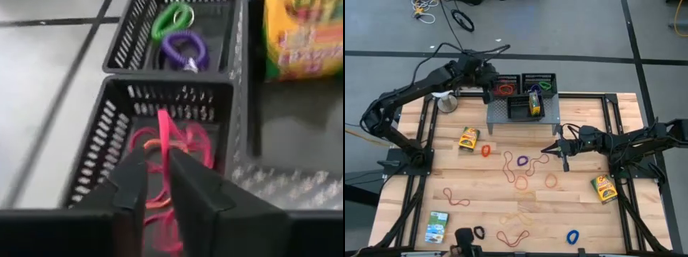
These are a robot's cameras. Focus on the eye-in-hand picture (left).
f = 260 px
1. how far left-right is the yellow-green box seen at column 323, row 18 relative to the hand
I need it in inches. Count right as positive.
+4.6
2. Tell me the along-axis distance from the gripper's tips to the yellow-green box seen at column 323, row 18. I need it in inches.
3.5
